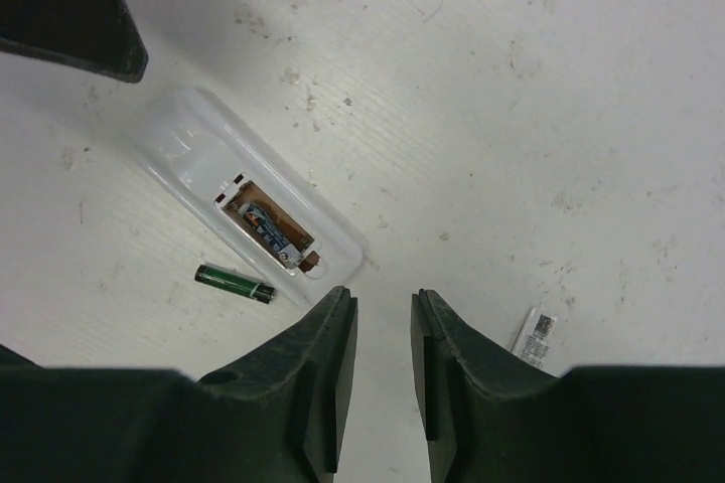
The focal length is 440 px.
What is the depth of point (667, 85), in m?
0.262
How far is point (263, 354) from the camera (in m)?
0.086
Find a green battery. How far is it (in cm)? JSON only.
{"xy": [211, 276], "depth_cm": 24.0}
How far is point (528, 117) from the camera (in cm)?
25.5
